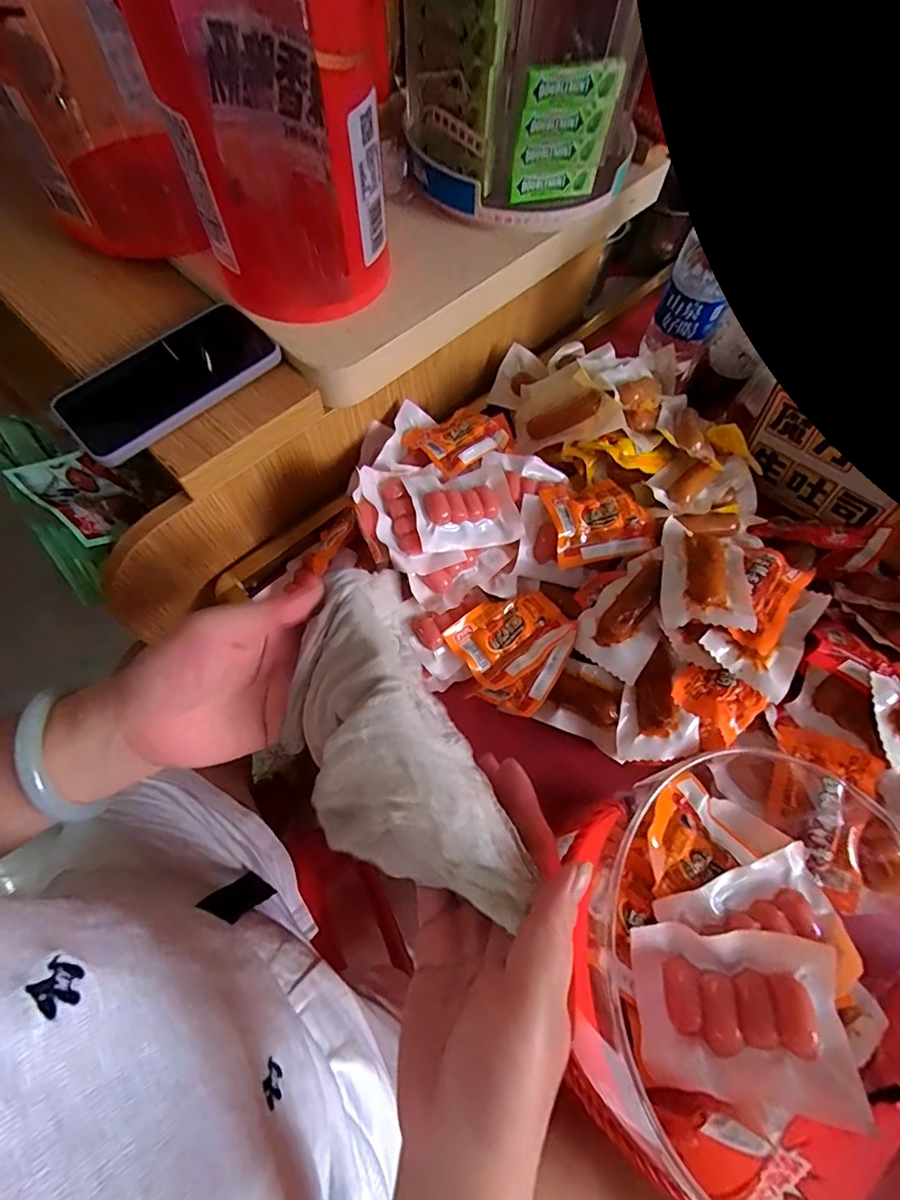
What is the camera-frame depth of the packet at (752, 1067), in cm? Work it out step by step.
Opposite edges: (631, 933), (870, 1130)
Physical size across the view ≈ 14.4 cm
Size in pixels = √((870 − 631)² + (1130 − 933)²) = 310 px
Focal length ≈ 510 px
Distance = focal length × physical size / size in pixels = 510 × 14.4 / 310 = 23.7 cm
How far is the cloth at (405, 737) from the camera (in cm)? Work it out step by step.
Opposite edges: (331, 571), (514, 933)
Physical size across the view ≈ 21.6 cm
Size in pixels = √((514 − 331)² + (933 − 571)²) = 406 px
Distance = focal length × physical size / size in pixels = 510 × 21.6 / 406 = 27.1 cm
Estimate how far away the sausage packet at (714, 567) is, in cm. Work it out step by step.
Opposite edges: (672, 516), (672, 632)
Physical size across the view ≈ 8.7 cm
Size in pixels = 632 − 516 = 116 px
Distance = focal length × physical size / size in pixels = 510 × 8.7 / 116 = 38.2 cm
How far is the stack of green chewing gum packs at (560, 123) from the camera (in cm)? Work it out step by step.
Opposite edges: (577, 63), (551, 204)
Physical size across the view ≈ 11.3 cm
Size in pixels = √((577 − 551)² + (204 − 63)²) = 143 px
Distance = focal length × physical size / size in pixels = 510 × 11.3 / 143 = 40.3 cm
